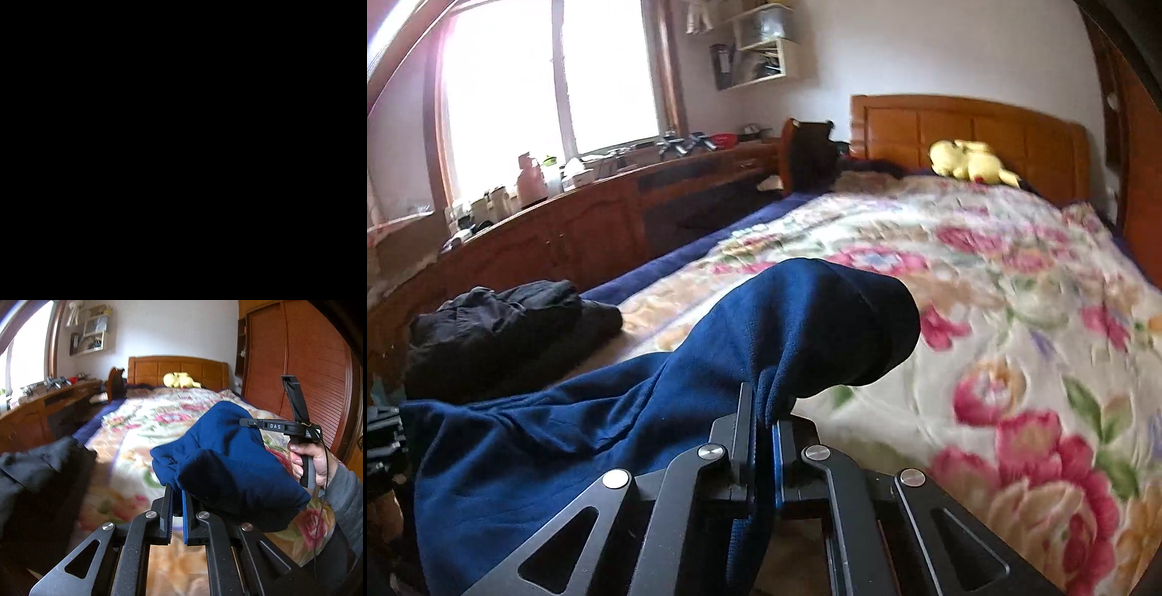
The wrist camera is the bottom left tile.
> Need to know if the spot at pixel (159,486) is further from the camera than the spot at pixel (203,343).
no
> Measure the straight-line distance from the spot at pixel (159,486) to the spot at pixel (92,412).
Estimated: 115.4 centimeters.
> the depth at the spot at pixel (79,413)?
109.3 centimeters from the camera.
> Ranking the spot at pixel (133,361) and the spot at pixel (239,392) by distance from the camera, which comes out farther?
My answer is the spot at pixel (239,392).
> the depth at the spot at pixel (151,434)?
Looks like 55.5 centimeters.
